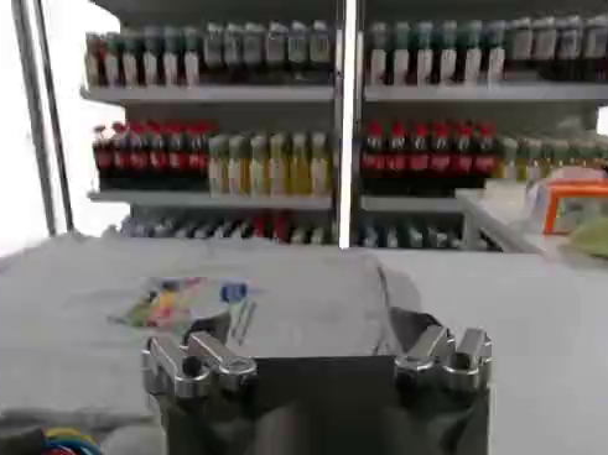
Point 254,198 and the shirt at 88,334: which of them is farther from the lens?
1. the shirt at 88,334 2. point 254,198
2

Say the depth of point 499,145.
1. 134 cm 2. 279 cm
1

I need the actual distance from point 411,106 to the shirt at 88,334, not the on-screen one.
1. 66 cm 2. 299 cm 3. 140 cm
3

